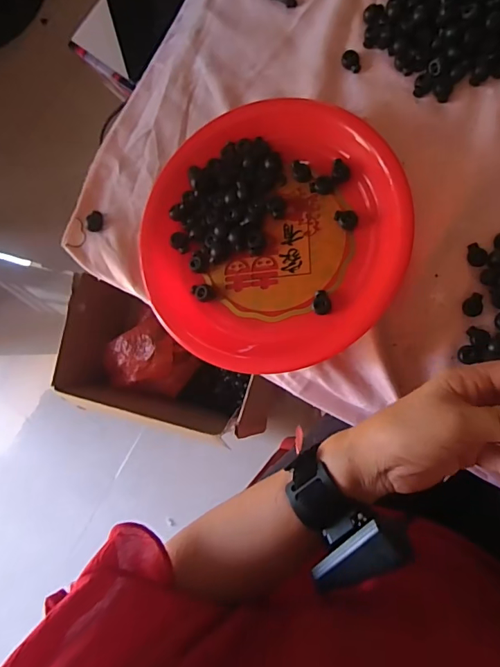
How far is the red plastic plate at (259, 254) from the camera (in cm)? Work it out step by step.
Edge pixels: (138, 236), (413, 236)
True size ≈ 27.1 cm
Apparent size = 413 - 138 = 275 px
Focal length ≈ 440 px
Distance from the camera = focal length × true size / apparent size = 440 × 27.1 / 275 = 43.4 cm
